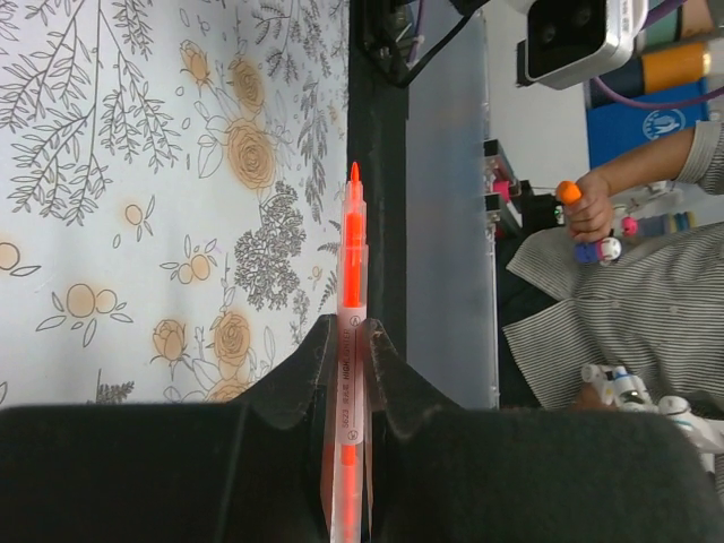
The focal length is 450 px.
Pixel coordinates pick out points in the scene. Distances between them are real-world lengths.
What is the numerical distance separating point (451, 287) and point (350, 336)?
1.527 ft

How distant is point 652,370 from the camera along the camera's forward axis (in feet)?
2.649

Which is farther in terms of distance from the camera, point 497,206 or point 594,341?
point 594,341

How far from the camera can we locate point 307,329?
29.6 centimetres

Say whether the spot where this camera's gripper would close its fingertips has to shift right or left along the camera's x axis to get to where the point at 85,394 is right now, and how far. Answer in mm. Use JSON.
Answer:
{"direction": "left", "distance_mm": 101}

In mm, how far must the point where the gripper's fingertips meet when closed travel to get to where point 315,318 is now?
158

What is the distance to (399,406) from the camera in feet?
0.255

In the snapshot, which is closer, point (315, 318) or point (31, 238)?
point (31, 238)

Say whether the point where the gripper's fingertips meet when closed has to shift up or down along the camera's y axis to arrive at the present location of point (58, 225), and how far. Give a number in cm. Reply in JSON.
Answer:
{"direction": "up", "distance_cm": 3.6}

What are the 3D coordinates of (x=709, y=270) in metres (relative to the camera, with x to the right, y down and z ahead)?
(0.621, -0.008, 0.763)

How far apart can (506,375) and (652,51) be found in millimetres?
2053

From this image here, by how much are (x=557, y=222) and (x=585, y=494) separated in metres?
1.098

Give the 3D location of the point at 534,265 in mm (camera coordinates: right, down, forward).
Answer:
(383, -22, 934)

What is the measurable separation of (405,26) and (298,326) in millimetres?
358

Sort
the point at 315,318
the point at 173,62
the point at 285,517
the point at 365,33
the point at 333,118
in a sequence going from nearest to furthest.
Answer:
the point at 285,517 < the point at 173,62 < the point at 315,318 < the point at 333,118 < the point at 365,33

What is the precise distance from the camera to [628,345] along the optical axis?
2.729 ft

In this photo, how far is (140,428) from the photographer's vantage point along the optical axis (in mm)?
32

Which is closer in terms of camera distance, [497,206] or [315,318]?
[315,318]

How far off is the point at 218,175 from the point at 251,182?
2.6 centimetres

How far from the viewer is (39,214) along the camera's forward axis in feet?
0.516

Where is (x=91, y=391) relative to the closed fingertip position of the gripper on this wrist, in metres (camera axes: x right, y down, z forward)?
(-0.100, 0.027, 0.020)

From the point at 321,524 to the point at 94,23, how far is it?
204 mm

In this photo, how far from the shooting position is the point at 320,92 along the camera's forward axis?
1.082 feet

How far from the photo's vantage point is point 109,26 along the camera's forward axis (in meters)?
0.185

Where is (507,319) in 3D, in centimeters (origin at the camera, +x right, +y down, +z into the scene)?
(31.9, 9.1, 91.7)

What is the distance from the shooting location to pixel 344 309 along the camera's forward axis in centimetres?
14.4

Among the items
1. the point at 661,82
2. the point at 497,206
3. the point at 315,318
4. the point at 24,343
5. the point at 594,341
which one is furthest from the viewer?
the point at 661,82
